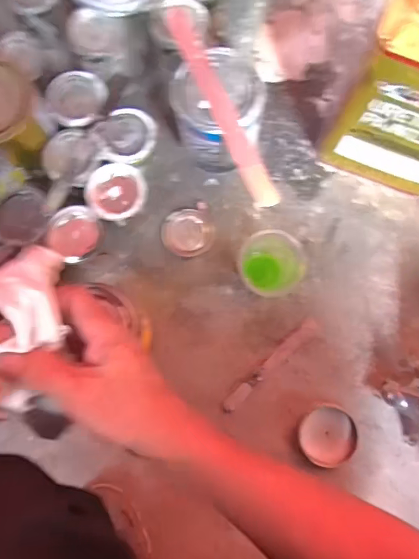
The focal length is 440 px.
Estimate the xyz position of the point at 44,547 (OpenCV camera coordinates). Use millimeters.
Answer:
(-119, 193, 320)

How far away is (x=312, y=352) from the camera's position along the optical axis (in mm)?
593

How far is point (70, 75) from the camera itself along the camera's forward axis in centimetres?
59.9

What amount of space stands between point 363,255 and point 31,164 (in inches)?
18.50

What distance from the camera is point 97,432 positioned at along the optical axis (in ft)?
0.94

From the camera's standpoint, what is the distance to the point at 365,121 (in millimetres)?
503

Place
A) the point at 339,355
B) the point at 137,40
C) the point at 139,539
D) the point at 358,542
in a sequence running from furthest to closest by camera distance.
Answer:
the point at 137,40 > the point at 339,355 > the point at 139,539 > the point at 358,542

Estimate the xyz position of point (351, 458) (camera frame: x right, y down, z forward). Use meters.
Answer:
(0.186, 0.236, 0.581)

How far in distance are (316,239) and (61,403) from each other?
0.44 metres

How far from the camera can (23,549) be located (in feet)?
1.02

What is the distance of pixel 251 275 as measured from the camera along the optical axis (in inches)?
22.90

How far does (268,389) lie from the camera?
1.914ft

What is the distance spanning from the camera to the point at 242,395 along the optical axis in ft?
1.91

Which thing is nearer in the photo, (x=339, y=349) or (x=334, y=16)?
(x=339, y=349)

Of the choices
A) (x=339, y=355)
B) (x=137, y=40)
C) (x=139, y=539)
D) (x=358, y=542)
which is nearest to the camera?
(x=358, y=542)

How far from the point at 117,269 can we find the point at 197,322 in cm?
13.1

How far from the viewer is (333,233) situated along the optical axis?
24.47 inches

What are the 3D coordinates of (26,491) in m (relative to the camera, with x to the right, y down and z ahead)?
(-0.132, 0.154, 0.323)

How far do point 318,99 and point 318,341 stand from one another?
359 millimetres

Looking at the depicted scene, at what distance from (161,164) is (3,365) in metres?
0.42

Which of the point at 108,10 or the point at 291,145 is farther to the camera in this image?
the point at 291,145

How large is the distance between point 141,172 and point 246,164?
151mm
